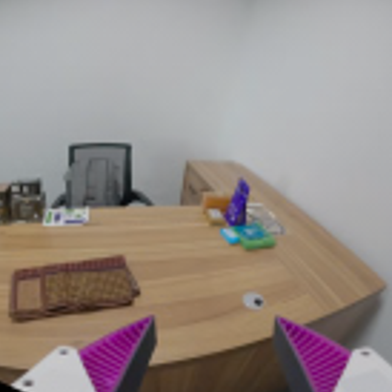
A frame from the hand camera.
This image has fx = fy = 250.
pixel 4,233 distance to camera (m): 0.73
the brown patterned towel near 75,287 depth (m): 0.57
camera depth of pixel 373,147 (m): 0.97
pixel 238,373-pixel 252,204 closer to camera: pixel 238,373
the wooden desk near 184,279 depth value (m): 0.71
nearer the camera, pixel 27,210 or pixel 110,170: pixel 27,210
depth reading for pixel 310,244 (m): 1.01
